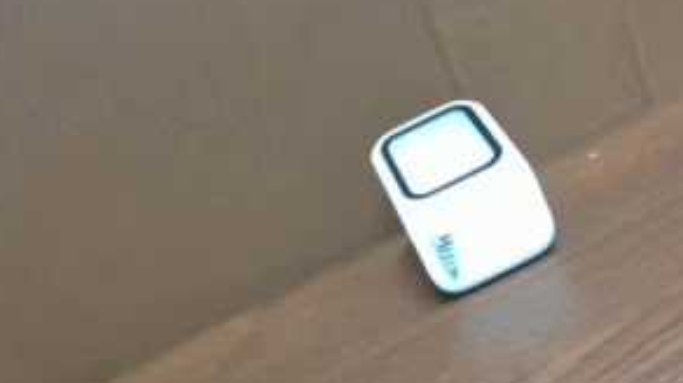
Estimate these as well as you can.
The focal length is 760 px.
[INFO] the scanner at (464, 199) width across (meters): 0.09
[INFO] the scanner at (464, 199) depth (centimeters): 48
